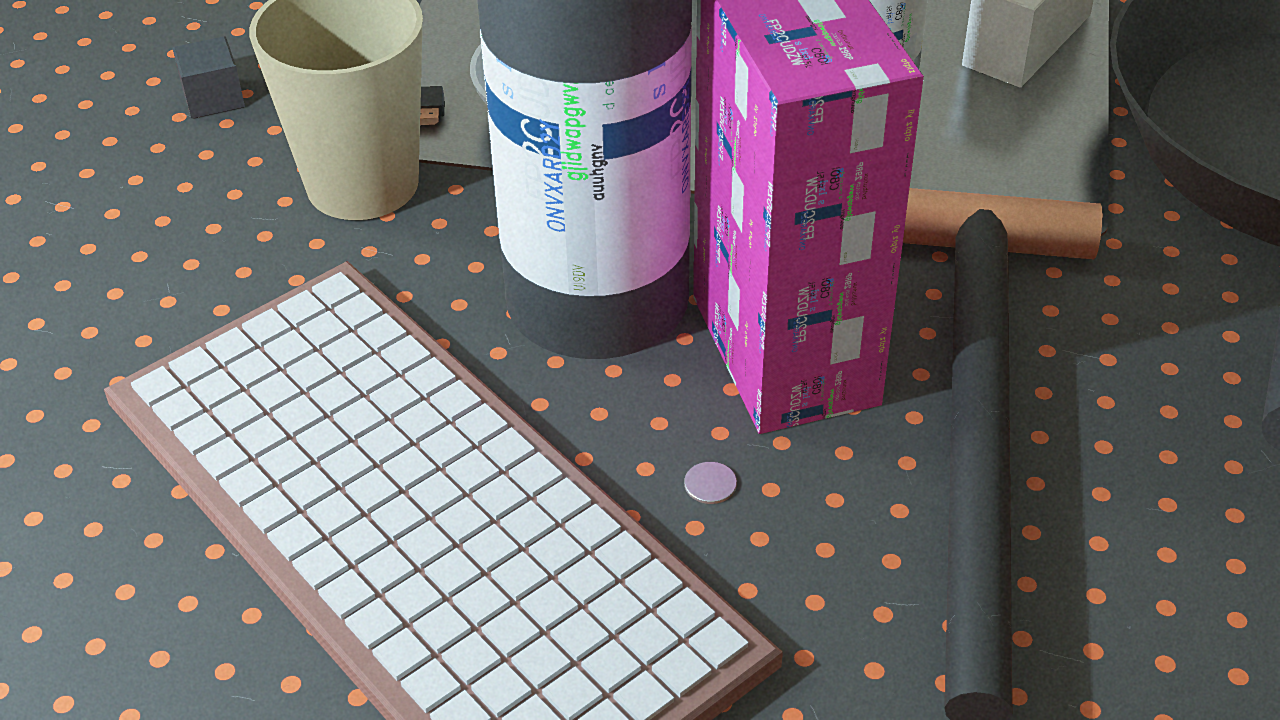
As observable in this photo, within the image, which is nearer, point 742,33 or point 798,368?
point 742,33

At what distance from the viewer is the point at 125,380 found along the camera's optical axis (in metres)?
0.760

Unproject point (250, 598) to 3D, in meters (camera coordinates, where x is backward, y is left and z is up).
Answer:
(-0.690, 0.158, -0.097)

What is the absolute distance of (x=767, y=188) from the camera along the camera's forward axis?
65.7cm

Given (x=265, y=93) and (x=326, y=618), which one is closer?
(x=326, y=618)

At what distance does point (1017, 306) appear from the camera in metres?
0.806

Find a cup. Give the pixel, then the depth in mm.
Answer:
[350,108], 794 mm

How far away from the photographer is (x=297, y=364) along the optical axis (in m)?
0.761

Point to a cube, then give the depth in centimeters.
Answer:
(208, 77), 90.4 centimeters

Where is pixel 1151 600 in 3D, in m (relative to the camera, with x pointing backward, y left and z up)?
(-0.684, -0.206, -0.097)

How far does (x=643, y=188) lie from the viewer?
0.721 m

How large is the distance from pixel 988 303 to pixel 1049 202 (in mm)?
80

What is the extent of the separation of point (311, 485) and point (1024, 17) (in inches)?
17.78

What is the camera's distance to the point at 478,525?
694 millimetres

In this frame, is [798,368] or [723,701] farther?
[798,368]

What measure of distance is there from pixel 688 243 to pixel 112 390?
26.7 cm

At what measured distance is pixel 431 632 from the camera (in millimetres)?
657

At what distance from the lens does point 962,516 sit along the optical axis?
68.4 cm

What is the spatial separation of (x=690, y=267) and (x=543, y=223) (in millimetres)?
117
